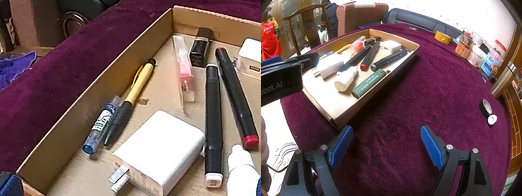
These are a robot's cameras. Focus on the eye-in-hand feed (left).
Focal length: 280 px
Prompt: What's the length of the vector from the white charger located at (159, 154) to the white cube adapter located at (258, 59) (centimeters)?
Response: 16.7 cm

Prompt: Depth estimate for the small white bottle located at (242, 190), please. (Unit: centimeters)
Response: 16.1 cm

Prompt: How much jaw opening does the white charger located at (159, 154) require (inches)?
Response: 1.8 in

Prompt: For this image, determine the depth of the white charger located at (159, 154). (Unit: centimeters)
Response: 18.5 cm

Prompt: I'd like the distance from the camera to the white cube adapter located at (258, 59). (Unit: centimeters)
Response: 27.5 cm

